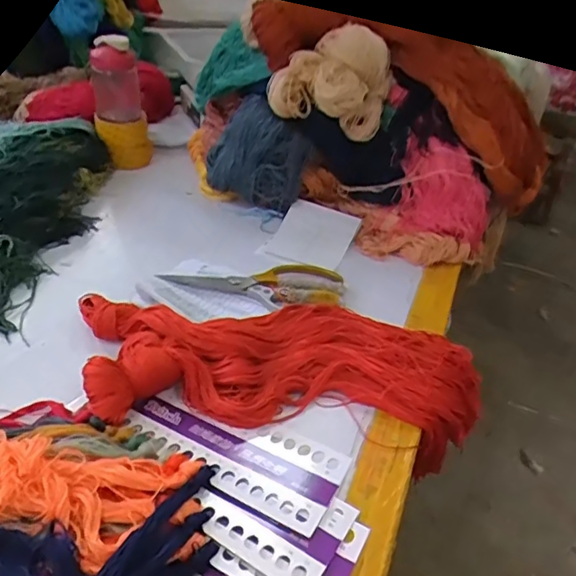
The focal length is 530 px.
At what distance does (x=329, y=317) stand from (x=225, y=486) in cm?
20.9

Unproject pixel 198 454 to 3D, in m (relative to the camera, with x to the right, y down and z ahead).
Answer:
(-0.076, 0.140, 0.449)

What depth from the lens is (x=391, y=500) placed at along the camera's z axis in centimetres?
42.5

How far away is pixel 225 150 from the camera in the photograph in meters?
0.79

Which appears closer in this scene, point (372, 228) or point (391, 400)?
point (391, 400)

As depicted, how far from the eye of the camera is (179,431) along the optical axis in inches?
18.34

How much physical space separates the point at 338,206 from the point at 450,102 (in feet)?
0.73

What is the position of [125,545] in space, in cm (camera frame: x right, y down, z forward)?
(-10.7, 17.1, 35.3)

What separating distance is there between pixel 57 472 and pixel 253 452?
6.04 inches

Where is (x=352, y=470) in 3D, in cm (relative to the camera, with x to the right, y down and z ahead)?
(5.4, 15.4, 44.8)

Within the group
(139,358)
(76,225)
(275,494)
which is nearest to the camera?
(275,494)

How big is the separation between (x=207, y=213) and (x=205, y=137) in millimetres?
153

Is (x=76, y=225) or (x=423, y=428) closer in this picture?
(x=423, y=428)

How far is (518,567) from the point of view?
1.08 metres

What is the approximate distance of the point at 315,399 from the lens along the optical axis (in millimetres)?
513

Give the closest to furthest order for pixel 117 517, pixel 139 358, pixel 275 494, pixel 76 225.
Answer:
pixel 117 517, pixel 275 494, pixel 139 358, pixel 76 225

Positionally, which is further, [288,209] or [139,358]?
[288,209]

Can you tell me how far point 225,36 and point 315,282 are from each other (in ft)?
1.63

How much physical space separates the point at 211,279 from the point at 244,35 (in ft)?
1.35

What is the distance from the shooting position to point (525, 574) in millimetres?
1071

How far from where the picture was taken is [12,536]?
350 millimetres

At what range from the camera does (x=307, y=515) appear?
0.41 meters

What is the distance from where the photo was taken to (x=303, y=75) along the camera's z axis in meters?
0.73
